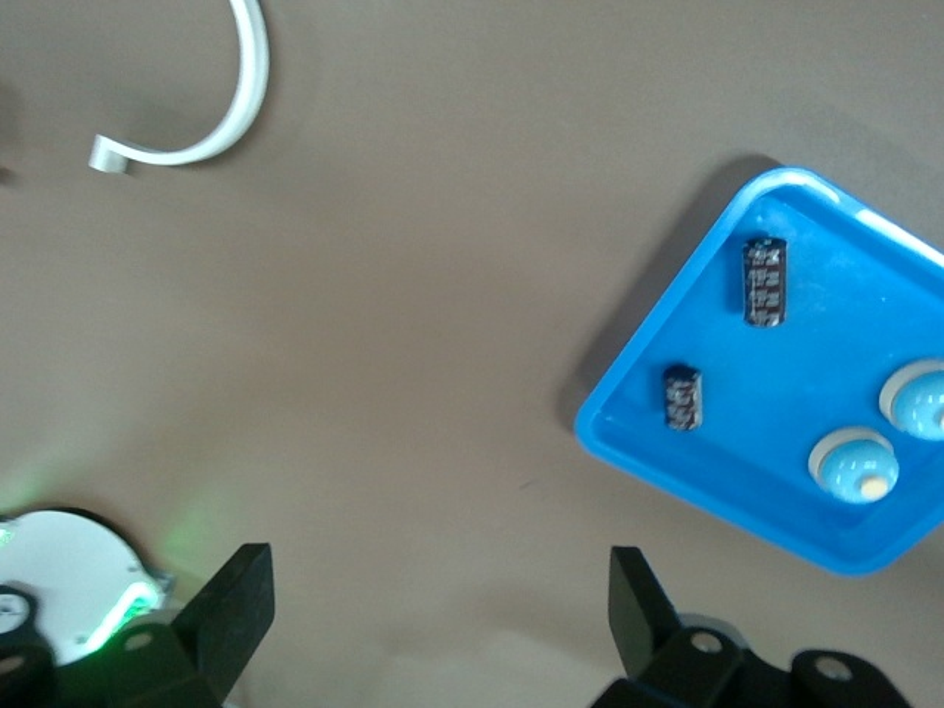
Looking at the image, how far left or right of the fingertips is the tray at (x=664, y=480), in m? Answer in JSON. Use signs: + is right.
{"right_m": 0.17}

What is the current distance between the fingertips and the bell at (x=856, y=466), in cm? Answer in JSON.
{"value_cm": 44}

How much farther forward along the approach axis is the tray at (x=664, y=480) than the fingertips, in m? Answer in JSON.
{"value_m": 0.32}

